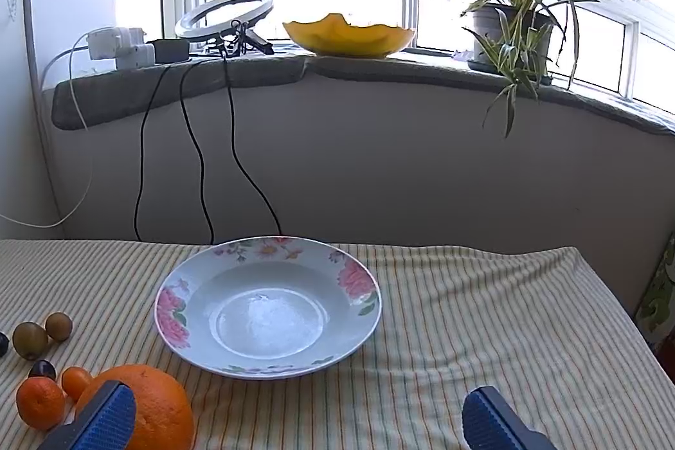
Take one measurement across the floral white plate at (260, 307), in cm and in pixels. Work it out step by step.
True size ≈ 17.4 cm
Edges: (155, 307), (380, 307)
Apparent size = 380 - 155 = 225 px
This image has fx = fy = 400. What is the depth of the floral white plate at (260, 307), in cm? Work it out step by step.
Depth = focal length × true size / apparent size = 400 × 17.4 / 225 = 30.9 cm
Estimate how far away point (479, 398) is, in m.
0.09
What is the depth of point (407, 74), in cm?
45.8
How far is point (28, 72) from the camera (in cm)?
48.3
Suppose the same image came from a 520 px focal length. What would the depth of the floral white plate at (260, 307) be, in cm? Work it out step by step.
Depth = focal length × true size / apparent size = 520 × 17.4 / 225 = 40.2 cm
